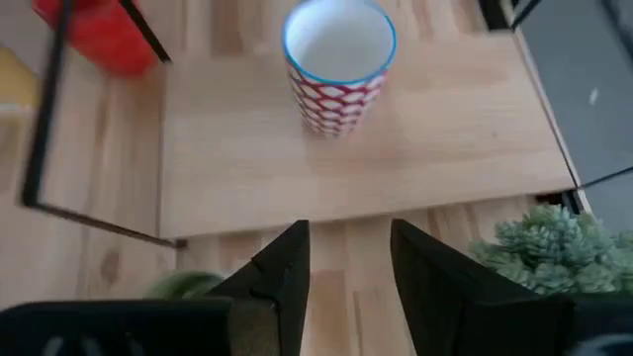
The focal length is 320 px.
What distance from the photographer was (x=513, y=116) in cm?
34.2

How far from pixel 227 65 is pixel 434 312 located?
1.136 ft

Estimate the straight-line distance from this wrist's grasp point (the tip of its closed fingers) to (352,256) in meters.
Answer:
0.232

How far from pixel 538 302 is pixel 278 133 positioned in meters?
0.299

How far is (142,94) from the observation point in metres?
0.392

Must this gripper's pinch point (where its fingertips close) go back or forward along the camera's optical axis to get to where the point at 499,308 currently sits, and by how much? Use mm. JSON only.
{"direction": "back", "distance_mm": 56}

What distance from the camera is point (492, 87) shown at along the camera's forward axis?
0.354m

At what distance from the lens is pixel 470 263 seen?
74 mm

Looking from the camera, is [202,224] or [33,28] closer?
[202,224]

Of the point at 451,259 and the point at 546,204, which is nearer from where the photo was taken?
the point at 451,259

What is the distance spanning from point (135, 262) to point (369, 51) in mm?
301

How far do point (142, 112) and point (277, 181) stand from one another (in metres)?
0.205

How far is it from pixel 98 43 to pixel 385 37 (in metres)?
0.295

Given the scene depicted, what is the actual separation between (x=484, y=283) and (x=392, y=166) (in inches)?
10.20

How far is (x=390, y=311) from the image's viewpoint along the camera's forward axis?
31.7 centimetres

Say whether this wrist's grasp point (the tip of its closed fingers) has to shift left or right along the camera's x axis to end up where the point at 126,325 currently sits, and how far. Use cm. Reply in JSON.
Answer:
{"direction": "left", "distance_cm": 3.2}

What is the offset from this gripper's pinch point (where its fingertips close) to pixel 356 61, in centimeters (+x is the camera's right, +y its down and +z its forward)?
(1.7, -11.2, 14.7)

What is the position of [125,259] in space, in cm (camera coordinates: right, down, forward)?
(-20.1, 8.2, 32.6)

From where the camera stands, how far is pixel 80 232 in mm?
333

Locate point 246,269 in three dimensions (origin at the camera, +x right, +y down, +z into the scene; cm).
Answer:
(-1.7, 2.0, 7.0)

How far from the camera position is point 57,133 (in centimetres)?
37.1

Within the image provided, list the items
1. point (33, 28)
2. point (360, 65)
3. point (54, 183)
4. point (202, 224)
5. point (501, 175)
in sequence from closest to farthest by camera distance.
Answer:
point (360, 65), point (202, 224), point (501, 175), point (54, 183), point (33, 28)

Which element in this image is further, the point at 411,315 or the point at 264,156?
the point at 264,156

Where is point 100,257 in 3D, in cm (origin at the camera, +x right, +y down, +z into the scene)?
(-22.7, 8.0, 32.5)

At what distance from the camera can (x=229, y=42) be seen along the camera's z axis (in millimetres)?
424

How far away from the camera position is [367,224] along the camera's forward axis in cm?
34.3

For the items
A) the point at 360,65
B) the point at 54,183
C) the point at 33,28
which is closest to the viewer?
the point at 360,65
